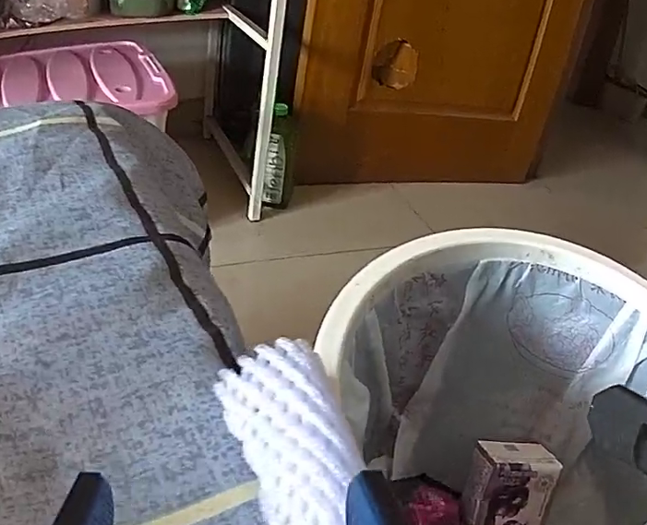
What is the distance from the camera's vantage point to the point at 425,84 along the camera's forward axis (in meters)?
1.314

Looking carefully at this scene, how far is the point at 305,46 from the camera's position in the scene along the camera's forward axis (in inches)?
45.62

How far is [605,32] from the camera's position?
8.151 feet

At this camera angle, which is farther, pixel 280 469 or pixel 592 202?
pixel 592 202

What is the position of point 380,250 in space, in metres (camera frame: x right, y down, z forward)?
(0.124, -0.027, 1.227)

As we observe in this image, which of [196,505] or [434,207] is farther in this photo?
[434,207]

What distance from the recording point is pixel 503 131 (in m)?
1.491

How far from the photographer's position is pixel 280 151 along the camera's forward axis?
1167 millimetres

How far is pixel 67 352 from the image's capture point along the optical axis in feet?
0.704

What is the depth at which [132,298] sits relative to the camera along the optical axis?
24.6 cm

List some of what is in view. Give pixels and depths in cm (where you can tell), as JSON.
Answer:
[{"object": "white foam net sleeve", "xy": [299, 488]}, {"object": "small carton", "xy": [510, 479], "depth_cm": 30.9}]

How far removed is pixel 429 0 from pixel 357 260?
0.616 meters

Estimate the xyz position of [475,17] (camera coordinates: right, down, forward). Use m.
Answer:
(0.379, -0.589, 1.243)

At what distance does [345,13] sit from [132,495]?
3.756ft

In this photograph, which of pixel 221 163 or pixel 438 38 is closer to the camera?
pixel 438 38

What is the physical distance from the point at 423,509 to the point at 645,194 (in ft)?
6.794

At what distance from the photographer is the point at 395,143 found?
1.386 meters

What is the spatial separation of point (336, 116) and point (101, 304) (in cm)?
110.5
